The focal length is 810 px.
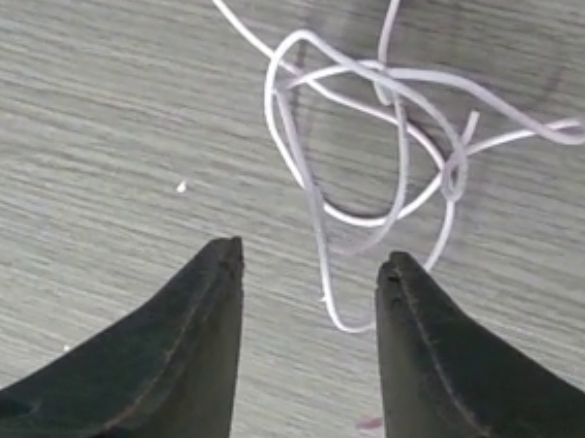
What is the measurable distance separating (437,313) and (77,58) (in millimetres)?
140

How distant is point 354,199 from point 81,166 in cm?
7.9

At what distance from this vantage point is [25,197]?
241 millimetres

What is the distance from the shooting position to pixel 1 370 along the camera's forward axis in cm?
27.9

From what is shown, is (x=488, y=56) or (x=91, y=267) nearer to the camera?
(x=488, y=56)

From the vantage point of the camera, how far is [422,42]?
182 mm

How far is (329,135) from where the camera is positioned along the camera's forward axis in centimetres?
20.0

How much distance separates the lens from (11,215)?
246 millimetres

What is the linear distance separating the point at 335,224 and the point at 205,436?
11.8 cm

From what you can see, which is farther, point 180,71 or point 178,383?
point 180,71

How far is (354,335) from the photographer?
0.740ft

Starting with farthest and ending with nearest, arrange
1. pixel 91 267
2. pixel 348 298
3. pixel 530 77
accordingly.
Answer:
pixel 91 267 → pixel 348 298 → pixel 530 77

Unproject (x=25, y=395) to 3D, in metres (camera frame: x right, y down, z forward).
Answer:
(-0.026, 0.017, 0.082)

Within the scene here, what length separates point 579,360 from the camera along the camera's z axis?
20.6 centimetres

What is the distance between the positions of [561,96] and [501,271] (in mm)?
48

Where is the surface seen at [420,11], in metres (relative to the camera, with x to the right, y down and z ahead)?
(0.029, -0.047, 0.179)

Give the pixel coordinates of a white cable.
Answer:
(360,118)

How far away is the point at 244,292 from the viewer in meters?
0.230
